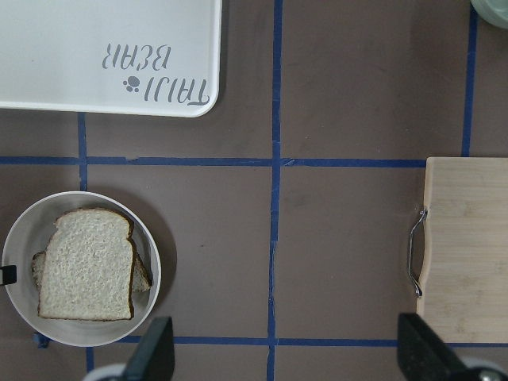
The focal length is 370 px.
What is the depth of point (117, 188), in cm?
47.1
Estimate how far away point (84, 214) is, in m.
0.438
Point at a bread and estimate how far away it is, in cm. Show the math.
Pixel: (89, 261)
Opposite edges: (85, 319), (88, 209)
Size in pixels = sqrt((88 - 85)^2 + (319 - 209)^2) = 110 px
True size: about 13.2 cm
Distance = focal length * true size / size in pixels = 370 * 13.2 / 110 = 44.4 cm
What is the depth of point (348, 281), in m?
0.480
